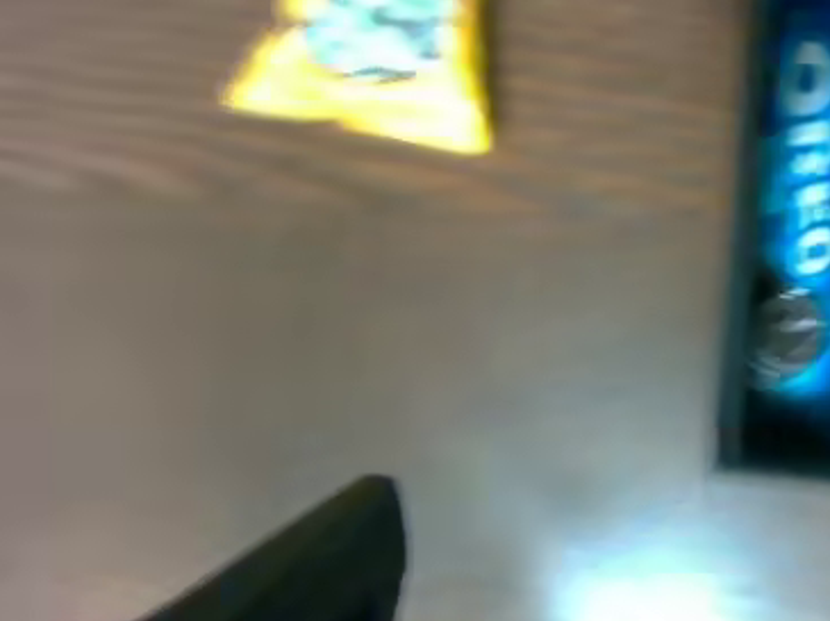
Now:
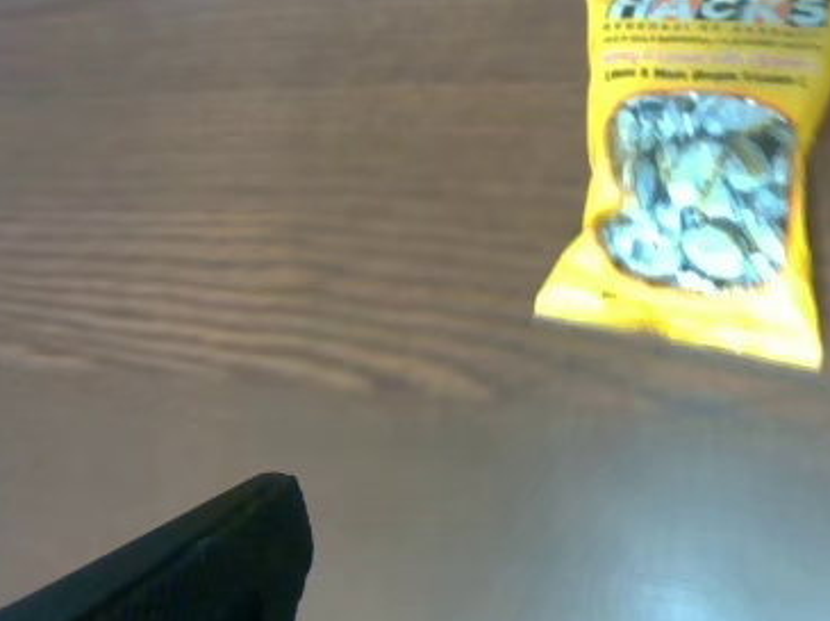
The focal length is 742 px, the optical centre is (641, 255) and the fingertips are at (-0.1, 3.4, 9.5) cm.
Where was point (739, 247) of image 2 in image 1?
[415, 45]
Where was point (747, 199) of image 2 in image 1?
[426, 2]
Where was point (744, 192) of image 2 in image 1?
out of view
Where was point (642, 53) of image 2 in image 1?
out of view
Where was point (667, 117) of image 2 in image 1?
out of view
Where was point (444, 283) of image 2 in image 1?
[165, 86]
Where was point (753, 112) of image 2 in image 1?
out of view
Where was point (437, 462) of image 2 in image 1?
[153, 255]
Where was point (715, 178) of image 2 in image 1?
out of view
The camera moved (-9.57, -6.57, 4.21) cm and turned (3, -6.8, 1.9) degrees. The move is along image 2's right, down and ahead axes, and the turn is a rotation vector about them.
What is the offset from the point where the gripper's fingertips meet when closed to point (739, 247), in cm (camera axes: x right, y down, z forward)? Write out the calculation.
Same point in image 1: (415, 45)
Lens distortion: small
Without the rotation = (415, 45) rotated by (-3, 6.8, -1.9) degrees = (505, 98)
Disparity in x = 505 - 739 = -234 px
Pixels from centre = 505 - 641 = -136 px
Depth = (focal length * move right - pixels from centre * move ahead) / disparity = (742 * (-9.57) - (-136) * 4.21) / (-234) = (-7100.94 - (-572.56)) / (-234) = -6528.38 / (-234) = 27.9 cm
Right of the camera = (x - centre x) * depth / focal length = (739 - 641) * 27.9 / 742 = 3.7 cm
Down from the camera = (y - centre y) * depth / focal length = (247 - 255) * 27.9 / 742 = -0.3 cm
From the fingertips = (right, down, depth) - fingertips = (3.7, -0.3, 27.9) - (-0.1, 3.4, 9.5) = (3.8, -3.7, 18.4) cm
Is that point where the fingertips would close? no
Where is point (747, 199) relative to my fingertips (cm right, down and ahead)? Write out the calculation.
Same point in image 1: (426, 2)
Lens distortion: small
Without the rotation = (426, 2) rotated by (-3, 6.8, -1.9) degrees = (514, 56)
Disparity in x = 514 - 747 = -233 px
Pixels from centre = 514 - 641 = -127 px
Depth = (focal length * move right - pixels from centre * move ahead) / disparity = (742 * (-9.57) - (-127) * 4.21) / (-233) = (-7100.94 - (-534.67)) / (-233) = -6566.27 / (-233) = 28.2 cm
Right of the camera = (x - centre x) * depth / focal length = (747 - 641) * 28.2 / 742 = 4.0 cm
Down from the camera = (y - centre y) * depth / focal length = (199 - 255) * 28.2 / 742 = -2.1 cm
From the fingertips = (right, down, depth) - fingertips = (4.0, -2.1, 28.2) - (-0.1, 3.4, 9.5) = (4.1, -5.5, 18.7) cm
Is that point where the fingertips would close? no
